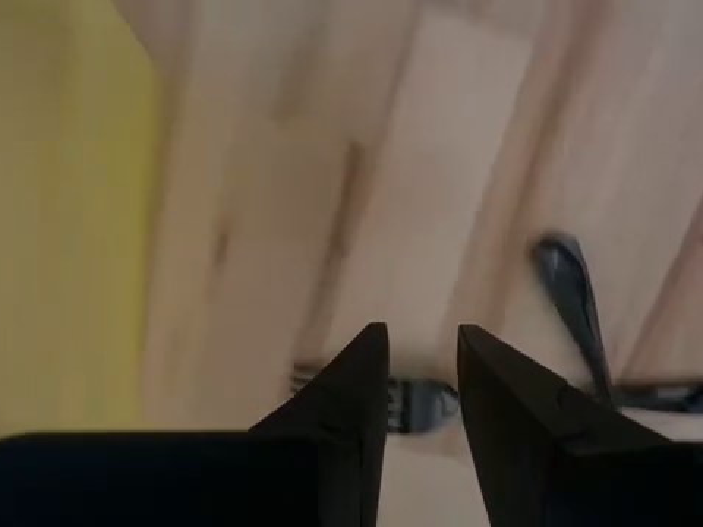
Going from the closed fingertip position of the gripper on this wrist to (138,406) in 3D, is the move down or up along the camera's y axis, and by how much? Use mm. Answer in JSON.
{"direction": "down", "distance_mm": 36}

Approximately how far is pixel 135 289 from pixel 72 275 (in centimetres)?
2.1

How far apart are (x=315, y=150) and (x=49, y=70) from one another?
0.278 ft

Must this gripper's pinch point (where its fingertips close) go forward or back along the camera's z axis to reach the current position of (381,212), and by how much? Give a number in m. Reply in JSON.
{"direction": "forward", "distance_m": 0.068}

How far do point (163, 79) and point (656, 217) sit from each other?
0.627 ft

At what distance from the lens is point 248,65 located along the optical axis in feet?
0.52

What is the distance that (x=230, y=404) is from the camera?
195 millimetres

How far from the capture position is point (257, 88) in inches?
6.31

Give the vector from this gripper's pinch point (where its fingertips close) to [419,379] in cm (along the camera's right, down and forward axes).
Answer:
(0.9, 2.9, 8.9)

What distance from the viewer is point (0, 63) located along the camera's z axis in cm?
15.3

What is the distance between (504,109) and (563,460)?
0.457 feet

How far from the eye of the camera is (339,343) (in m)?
0.19

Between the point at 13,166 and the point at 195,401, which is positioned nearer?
the point at 13,166

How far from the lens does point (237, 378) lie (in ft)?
0.63

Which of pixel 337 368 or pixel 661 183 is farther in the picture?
pixel 661 183

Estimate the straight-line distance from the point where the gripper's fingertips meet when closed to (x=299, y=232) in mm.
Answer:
84

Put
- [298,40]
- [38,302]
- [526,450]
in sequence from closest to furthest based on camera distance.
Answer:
[526,450] < [298,40] < [38,302]

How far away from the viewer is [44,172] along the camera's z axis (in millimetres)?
164

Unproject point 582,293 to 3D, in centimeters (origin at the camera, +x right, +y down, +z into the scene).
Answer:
(9.4, 1.2, 18.5)

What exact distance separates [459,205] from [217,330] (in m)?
0.10

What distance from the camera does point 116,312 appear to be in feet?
0.59

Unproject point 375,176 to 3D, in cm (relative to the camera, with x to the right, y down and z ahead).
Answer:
(0.9, -3.1, 17.2)

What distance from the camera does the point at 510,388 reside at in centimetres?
7.4

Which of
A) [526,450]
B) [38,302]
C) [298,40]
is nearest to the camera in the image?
[526,450]

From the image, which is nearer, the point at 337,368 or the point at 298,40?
the point at 337,368

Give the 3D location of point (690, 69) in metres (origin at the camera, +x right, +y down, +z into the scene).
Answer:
(0.127, -0.073, 0.167)

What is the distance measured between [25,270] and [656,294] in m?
0.25
